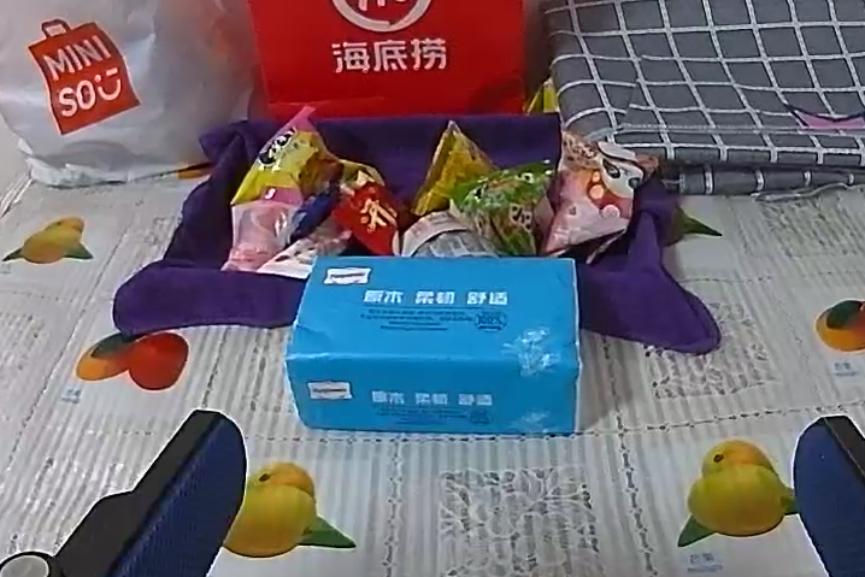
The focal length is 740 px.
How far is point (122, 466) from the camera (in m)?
0.367
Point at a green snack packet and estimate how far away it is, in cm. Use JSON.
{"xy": [502, 205], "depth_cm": 46.8}
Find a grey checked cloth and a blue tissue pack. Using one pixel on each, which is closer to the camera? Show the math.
Grey checked cloth: pixel (757, 86), depth ≈ 62.5 cm
Blue tissue pack: pixel (395, 341), depth ≈ 37.5 cm
Compare the depths: 37.5 < 62.5
Closer: blue tissue pack
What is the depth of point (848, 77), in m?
0.635
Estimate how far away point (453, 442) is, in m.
0.392
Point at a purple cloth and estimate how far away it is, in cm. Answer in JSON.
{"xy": [629, 298], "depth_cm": 44.8}
